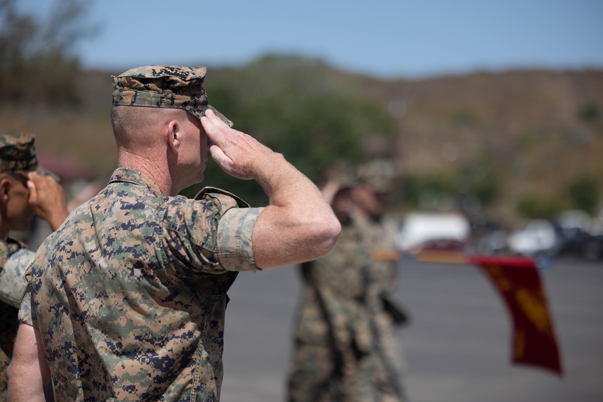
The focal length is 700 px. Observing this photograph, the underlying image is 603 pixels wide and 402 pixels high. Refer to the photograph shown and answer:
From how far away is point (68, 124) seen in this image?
20.9 m

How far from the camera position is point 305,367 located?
568cm

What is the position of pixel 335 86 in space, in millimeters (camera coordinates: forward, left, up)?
(70753, -3451, 11551)

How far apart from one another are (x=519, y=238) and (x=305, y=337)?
29591 millimetres

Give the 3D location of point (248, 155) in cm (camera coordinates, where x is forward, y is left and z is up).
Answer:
(199, 15, 13)

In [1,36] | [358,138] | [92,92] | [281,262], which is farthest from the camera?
[358,138]

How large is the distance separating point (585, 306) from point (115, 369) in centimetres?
1381

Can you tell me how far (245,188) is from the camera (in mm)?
3676

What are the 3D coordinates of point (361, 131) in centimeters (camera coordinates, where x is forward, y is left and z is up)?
(5225, -441, 516)

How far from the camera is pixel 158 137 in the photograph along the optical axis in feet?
6.74

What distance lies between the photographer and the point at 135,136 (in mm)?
2065

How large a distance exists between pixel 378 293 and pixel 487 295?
10013 millimetres

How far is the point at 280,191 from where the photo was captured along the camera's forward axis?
1.89 metres

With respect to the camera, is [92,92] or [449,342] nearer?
[449,342]

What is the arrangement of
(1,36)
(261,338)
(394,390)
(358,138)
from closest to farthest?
(394,390)
(1,36)
(261,338)
(358,138)

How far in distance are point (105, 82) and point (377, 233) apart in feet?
12.4

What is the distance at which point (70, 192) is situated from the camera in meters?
17.8

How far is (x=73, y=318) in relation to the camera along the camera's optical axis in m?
2.01

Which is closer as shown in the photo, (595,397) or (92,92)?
(595,397)

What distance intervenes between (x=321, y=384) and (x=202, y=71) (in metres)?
4.05

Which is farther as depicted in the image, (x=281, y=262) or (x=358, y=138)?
(x=358, y=138)

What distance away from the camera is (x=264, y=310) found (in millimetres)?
12648

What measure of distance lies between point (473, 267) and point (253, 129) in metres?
19.5
